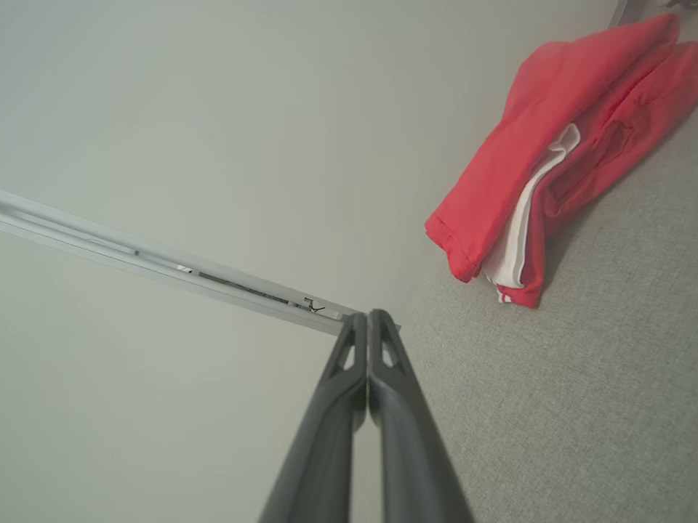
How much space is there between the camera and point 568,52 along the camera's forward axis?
0.29 metres

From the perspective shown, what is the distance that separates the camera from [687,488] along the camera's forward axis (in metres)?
0.14

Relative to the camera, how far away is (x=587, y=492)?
0.571 feet

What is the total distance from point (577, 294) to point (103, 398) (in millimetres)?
934

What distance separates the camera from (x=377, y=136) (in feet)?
2.52

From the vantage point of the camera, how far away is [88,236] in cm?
75.5

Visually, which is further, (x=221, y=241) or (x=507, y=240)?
(x=221, y=241)

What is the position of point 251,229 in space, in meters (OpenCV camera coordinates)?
(-0.209, -0.069, 0.791)

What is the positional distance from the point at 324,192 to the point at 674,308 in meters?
0.68

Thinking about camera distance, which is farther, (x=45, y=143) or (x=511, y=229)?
(x=45, y=143)

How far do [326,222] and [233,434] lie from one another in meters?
0.53

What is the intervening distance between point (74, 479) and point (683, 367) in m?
1.10

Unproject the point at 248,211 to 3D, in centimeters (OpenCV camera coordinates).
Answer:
(-21.4, -10.7, 78.7)

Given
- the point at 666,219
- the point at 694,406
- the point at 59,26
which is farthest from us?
the point at 59,26

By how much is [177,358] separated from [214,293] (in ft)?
0.56

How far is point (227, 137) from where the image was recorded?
27.99 inches

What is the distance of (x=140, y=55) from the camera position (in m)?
0.65

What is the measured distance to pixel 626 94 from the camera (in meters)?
0.23

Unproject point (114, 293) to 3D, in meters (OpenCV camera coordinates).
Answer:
(-0.503, 0.070, 0.783)

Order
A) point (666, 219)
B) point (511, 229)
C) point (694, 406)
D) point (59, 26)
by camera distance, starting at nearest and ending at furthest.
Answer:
point (694, 406) < point (666, 219) < point (511, 229) < point (59, 26)

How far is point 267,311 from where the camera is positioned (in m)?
0.81

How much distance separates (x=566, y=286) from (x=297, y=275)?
0.62m

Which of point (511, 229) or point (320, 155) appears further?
point (320, 155)
